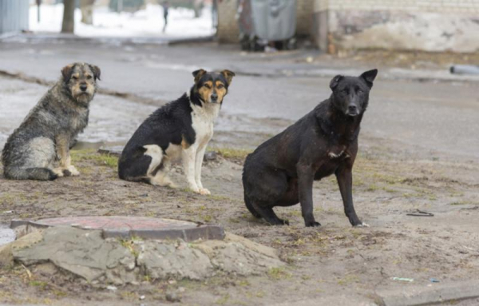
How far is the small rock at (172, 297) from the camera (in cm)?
1135.2
